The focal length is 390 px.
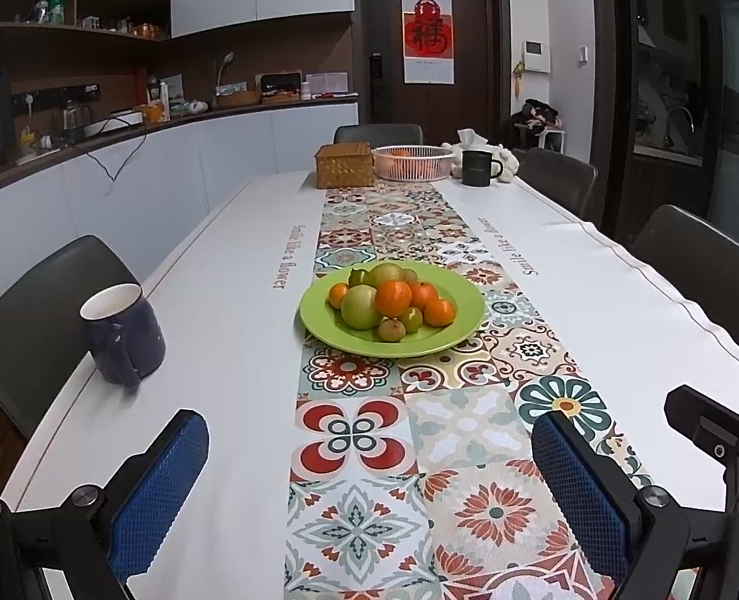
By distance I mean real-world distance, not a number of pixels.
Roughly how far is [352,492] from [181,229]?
175.3 cm

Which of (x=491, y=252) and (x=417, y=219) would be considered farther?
(x=417, y=219)

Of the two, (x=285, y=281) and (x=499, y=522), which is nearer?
(x=499, y=522)

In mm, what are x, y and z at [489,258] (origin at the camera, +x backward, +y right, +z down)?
(-619, 195, -68)

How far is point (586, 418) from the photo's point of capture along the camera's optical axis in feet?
1.013

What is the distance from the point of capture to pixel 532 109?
2053 mm

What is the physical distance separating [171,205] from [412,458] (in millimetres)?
1702

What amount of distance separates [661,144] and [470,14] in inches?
65.98

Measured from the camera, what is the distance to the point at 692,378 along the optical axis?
1.086 ft

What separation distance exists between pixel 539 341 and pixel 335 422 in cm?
24.6

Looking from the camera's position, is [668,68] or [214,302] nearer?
[214,302]

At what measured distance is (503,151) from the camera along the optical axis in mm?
1138

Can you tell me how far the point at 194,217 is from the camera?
185.6cm

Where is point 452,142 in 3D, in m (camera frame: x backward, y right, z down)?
(-2.456, 0.553, -1.054)

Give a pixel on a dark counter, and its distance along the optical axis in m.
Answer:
(169, 122), 1.526 m

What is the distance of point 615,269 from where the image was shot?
577 mm

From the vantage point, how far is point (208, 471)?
279 millimetres

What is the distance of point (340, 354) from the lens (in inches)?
16.26
